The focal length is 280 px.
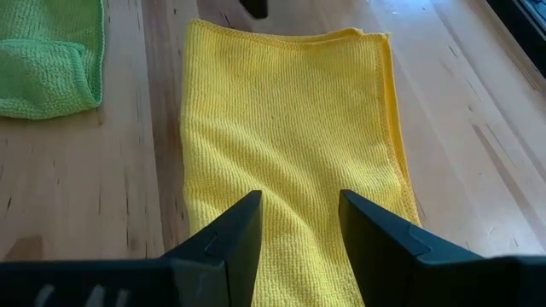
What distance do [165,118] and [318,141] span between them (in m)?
0.110

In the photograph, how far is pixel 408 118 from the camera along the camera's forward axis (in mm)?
238

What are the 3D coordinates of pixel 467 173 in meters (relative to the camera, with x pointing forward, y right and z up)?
(0.227, 0.157, -0.016)

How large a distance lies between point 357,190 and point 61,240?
179mm

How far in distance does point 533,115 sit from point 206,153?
1.067 feet

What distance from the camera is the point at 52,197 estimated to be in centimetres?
15.1

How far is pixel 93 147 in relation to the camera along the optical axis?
0.167 m

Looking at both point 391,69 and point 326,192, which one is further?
point 391,69

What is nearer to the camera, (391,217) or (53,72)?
(391,217)

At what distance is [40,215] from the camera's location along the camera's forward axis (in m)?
0.147

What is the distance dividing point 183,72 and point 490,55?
1.080ft

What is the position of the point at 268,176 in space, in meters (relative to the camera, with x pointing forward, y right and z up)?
(0.186, -0.006, -0.015)

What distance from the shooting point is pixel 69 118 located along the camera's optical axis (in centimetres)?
17.2

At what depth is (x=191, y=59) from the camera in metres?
0.206

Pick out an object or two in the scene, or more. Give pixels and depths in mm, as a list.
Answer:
- yellow cloth [290,128]: 206 mm

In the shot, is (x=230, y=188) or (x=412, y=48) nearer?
(x=230, y=188)

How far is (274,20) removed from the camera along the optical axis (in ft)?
0.823

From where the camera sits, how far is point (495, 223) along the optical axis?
212 millimetres
